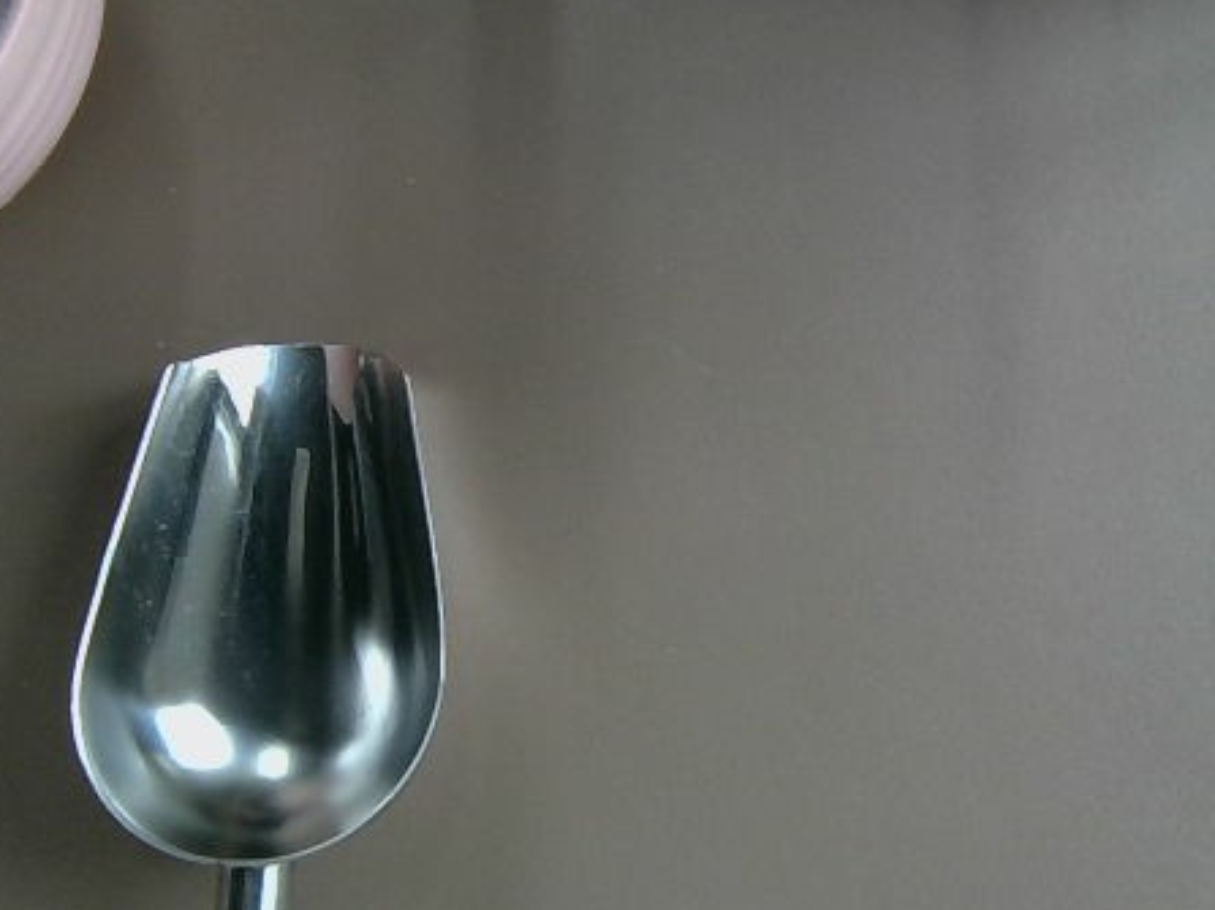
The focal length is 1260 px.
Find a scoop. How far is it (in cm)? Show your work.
Pixel: (267, 647)
Endpoints: (71, 702), (400, 789)
Apparent size = √((400 - 71)² + (789 - 702)²) = 340 px
Physical size ≈ 9.1 cm
Distance from the camera = focal length · physical size / apparent size = 1260 · 9.1 / 340 = 33.7 cm
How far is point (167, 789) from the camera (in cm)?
33.6
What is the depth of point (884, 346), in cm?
38.1
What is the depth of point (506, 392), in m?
0.380
